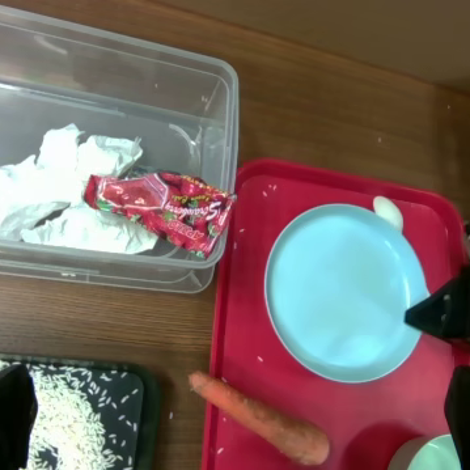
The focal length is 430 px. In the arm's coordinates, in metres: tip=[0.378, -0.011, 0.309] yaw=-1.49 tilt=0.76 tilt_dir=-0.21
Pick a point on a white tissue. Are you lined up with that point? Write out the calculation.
White tissue: pixel (90, 229)
Going straight down, the gripper lands at: (150, 361)
Offset right in the image ≈ -0.062 m
Offset up in the image ≈ 0.113 m
Image right, in the arm's axes = (cos(yaw), sin(yaw)) = (cos(-1.49), sin(-1.49)) = (0.081, -0.997)
Image up, in the arm's axes = (-sin(yaw), cos(yaw)) = (0.997, 0.081)
Move = offset right * image right + offset up * image up = -0.062 * (0.081, -0.997) + 0.113 * (0.997, 0.081) = (0.108, 0.071) m
Target = tip + move = (0.378, -0.011) + (0.108, 0.071) = (0.486, 0.060) m
Distance to move = sqrt(0.108^2 + 0.071^2) = 0.129 m
Lined up (within 0.02 m)? 0.129 >= 0.02, so no
